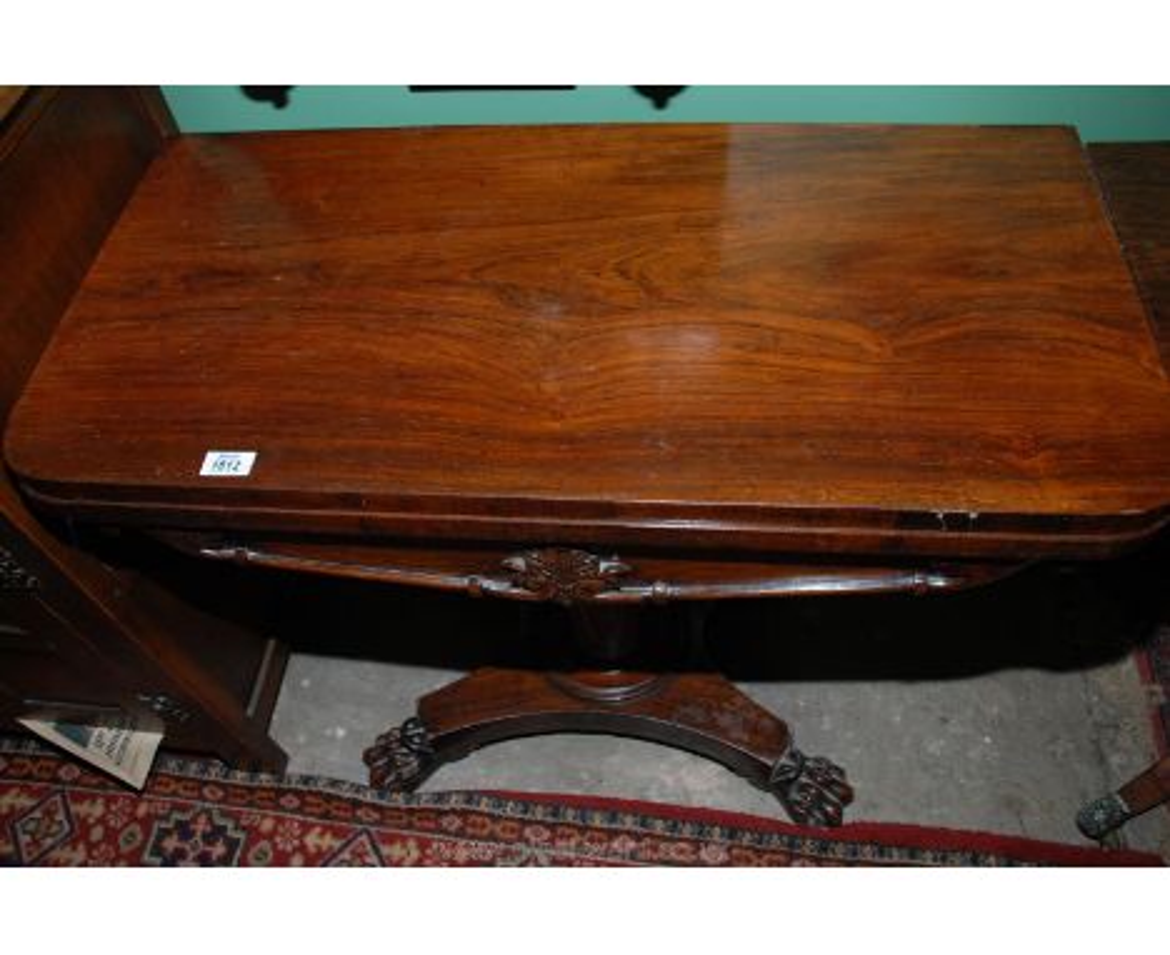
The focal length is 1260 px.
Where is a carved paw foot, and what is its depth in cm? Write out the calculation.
Location: (811, 788)
Edge pixels: (776, 763), (843, 811)
Size in pixels = √((843 - 776)² + (811 - 763)²) = 82 px
Physical size ≈ 9.4 cm
Depth = focal length · physical size / size in pixels = 1260 · 9.4 / 82 = 144.4 cm
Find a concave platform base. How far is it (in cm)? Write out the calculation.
Location: (611, 711)
Edge pixels: (381, 736), (841, 771)
Size in pixels = √((841 - 381)² + (771 - 736)²) = 461 px
Physical size ≈ 53.8 cm
Depth = focal length · physical size / size in pixels = 1260 · 53.8 / 461 = 147.0 cm
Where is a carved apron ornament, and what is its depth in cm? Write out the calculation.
Location: (563, 573)
Edge pixels: (501, 563), (623, 576)
Size in pixels = √((623 - 501)² + (576 - 563)²) = 123 px
Physical size ≈ 10.3 cm
Depth = focal length · physical size / size in pixels = 1260 · 10.3 / 123 = 105.5 cm
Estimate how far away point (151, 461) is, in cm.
102.4
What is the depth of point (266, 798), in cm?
149.5
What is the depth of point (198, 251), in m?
1.158
